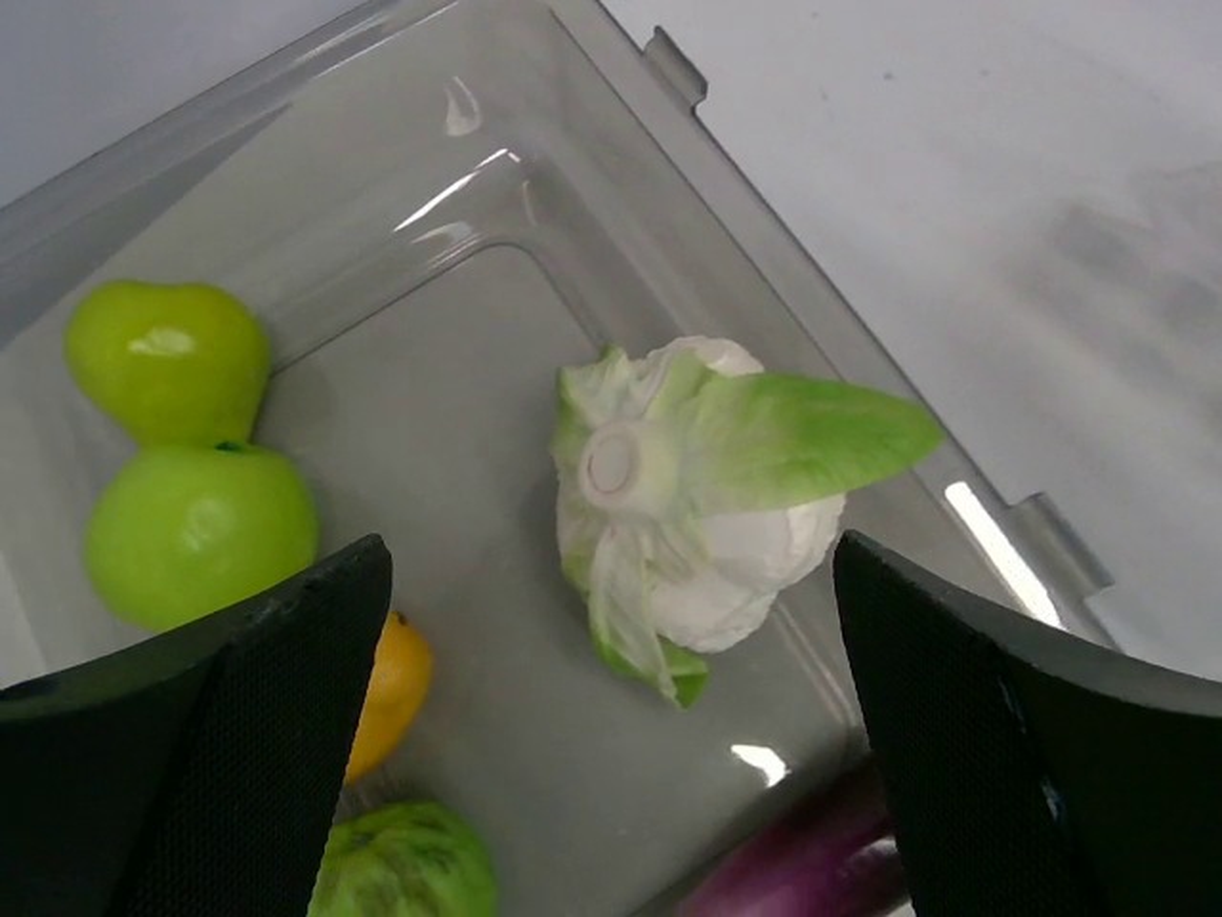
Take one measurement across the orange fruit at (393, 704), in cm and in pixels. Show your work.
Actual span ~ 5.2 cm
Endpoints: (378, 766), (414, 625)
Span in the image = sqrt((414 - 378)**2 + (766 - 625)**2) = 146 px
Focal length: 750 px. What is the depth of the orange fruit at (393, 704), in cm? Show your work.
Depth = focal length * actual span / span in the image = 750 * 5.2 / 146 = 26.7 cm
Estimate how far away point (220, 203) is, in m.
0.373
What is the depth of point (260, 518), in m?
0.275
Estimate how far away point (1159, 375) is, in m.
0.333
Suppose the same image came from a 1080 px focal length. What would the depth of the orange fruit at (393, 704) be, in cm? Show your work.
Depth = focal length * actual span / span in the image = 1080 * 5.2 / 146 = 38.5 cm
